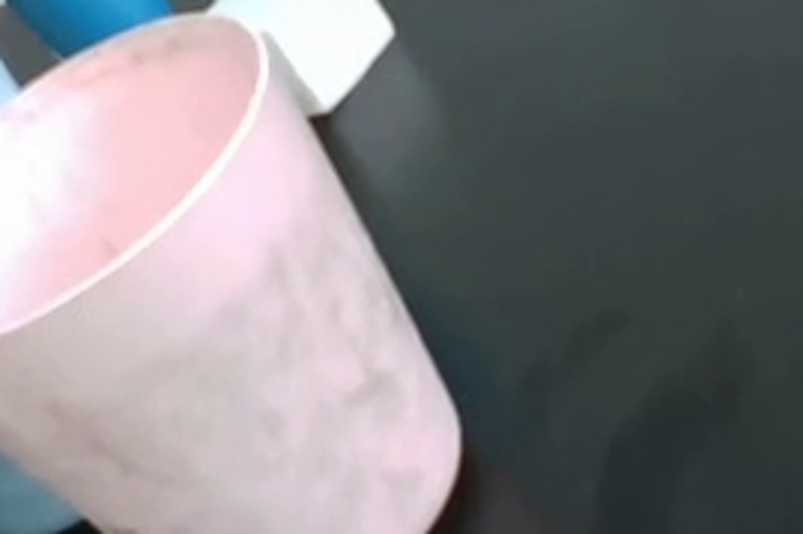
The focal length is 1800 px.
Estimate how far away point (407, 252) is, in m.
0.318
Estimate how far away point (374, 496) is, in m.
0.255
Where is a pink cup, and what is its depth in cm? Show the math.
Pixel: (171, 326)
Endpoints: (62, 493), (329, 168)
Apparent size = √((329 - 62)² + (493 - 168)²) = 421 px
Physical size ≈ 5.7 cm
Depth = focal length · physical size / apparent size = 1800 · 5.7 / 421 = 24.4 cm
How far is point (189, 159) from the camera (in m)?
0.270
